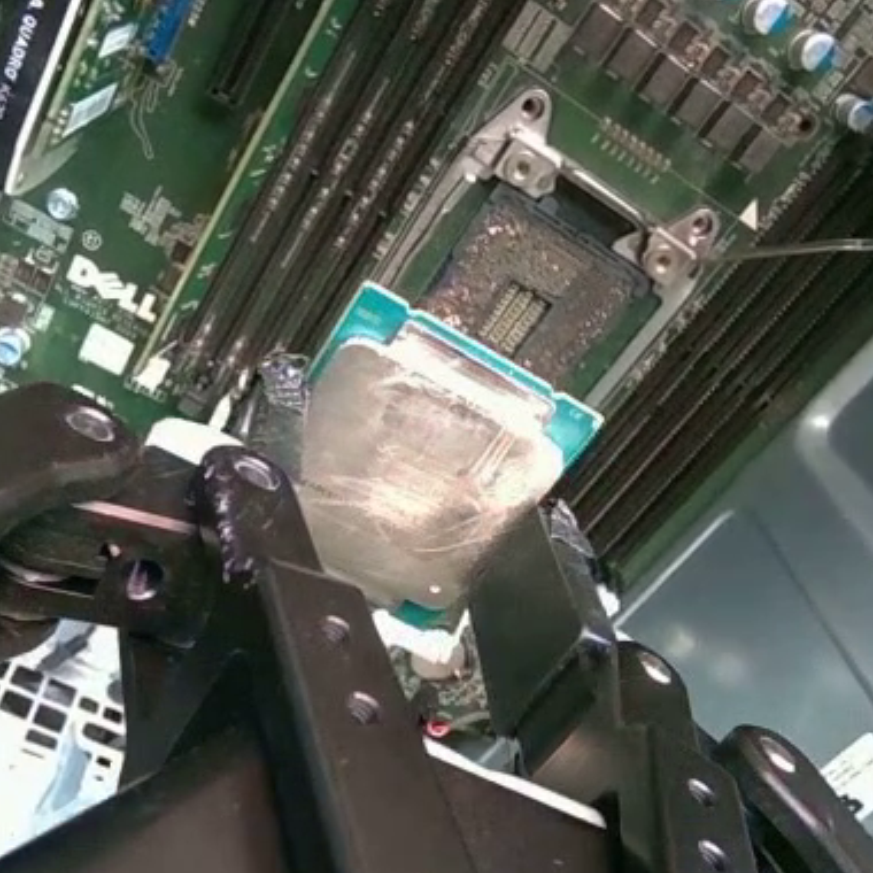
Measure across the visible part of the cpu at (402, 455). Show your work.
Real size ~ 4.0 cm
Opposite edges: (303, 394), (510, 522)
Size in pixels = sqrt((510 - 303)**2 + (522 - 394)**2) = 243 px
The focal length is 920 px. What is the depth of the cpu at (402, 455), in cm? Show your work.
Distance = focal length * real size / size in pixels = 920 * 4.0 / 243 = 15.1 cm
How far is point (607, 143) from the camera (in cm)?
23.0
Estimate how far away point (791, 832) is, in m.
0.10
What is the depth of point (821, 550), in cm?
24.3
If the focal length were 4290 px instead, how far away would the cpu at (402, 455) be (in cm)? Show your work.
Distance = focal length * real size / size in pixels = 4290 * 4.0 / 243 = 70.6 cm
